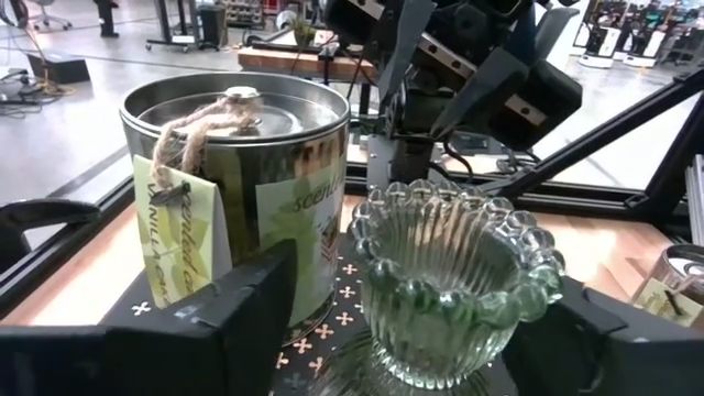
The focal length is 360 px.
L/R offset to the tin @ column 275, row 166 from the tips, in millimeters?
33 mm to the left

